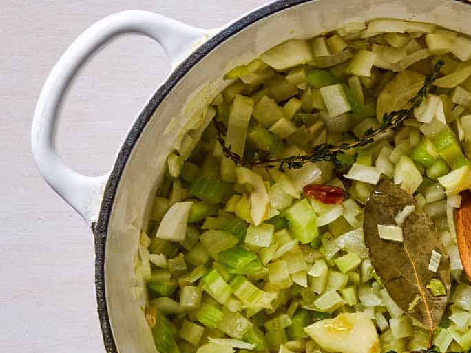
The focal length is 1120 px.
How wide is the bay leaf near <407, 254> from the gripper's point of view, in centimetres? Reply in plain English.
In reality, the bay leaf near <407, 254> is 3.3 cm wide.

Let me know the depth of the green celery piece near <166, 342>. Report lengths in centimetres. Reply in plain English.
From the lens, the green celery piece near <166, 342> is about 50.8 cm away.

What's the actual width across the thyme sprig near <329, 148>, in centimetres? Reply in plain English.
To grasp the thyme sprig near <329, 148>, the gripper must open about 1.0 cm.

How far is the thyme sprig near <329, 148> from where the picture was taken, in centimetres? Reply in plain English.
The thyme sprig near <329, 148> has a depth from the camera of 52.0 cm.

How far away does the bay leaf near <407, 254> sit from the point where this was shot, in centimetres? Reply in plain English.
The range from the camera to the bay leaf near <407, 254> is 52.7 cm.

